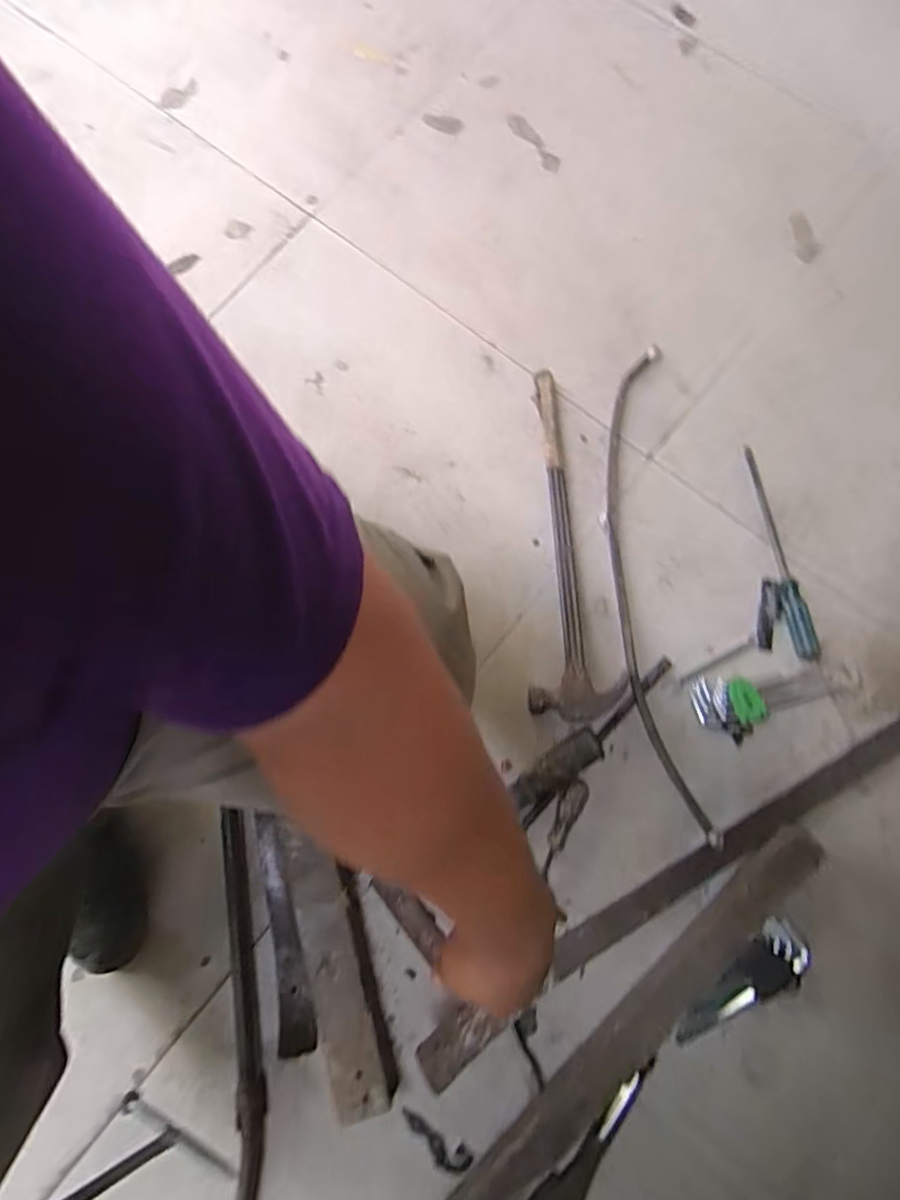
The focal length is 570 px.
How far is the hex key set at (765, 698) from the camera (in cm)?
67.2
